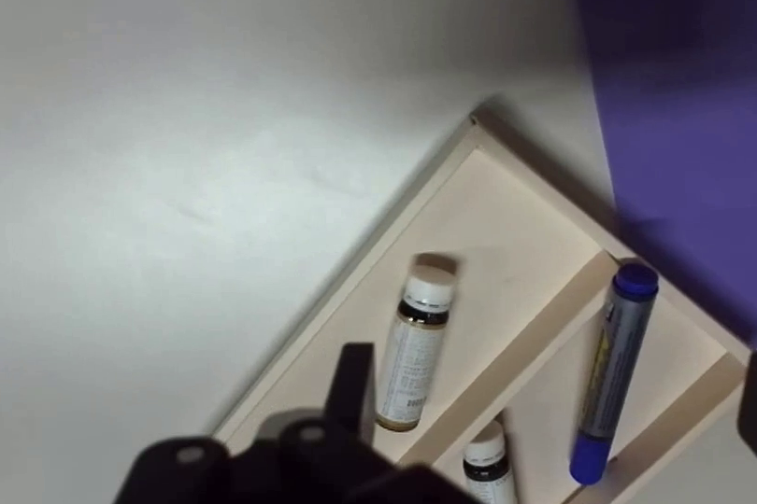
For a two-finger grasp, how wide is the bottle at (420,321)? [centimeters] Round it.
2 centimetres

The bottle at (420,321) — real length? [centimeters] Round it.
8 centimetres

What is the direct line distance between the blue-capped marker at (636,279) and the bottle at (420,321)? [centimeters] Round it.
10 centimetres

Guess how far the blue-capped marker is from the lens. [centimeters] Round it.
30 centimetres

